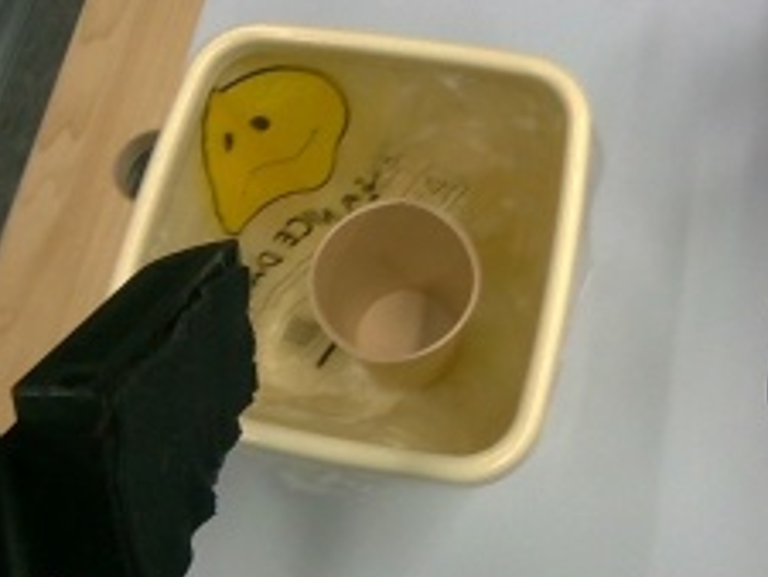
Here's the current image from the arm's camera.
Tracing a straight line with your finger from the yellow smiley toward the paper cup, do you move right or left? right
If sunlight bounced off a mirror at the yellow smiley and landed on the paper cup, which way in the frame would the reflected light travel, right or left? right
